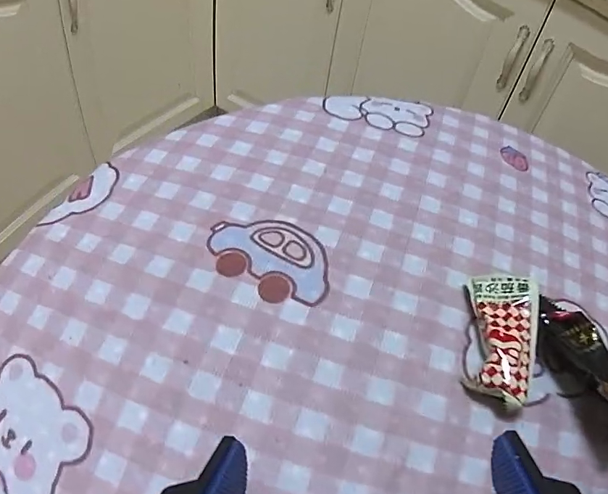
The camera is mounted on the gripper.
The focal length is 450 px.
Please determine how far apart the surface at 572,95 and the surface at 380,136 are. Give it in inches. 23.0 inches.
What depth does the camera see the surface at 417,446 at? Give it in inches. 6.6 inches.
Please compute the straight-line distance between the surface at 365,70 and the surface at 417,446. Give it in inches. 35.7 inches.
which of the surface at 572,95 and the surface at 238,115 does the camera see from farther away The surface at 572,95.
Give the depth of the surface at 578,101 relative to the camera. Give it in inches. 25.7 inches.
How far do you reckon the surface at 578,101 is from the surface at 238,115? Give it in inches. 25.6 inches.
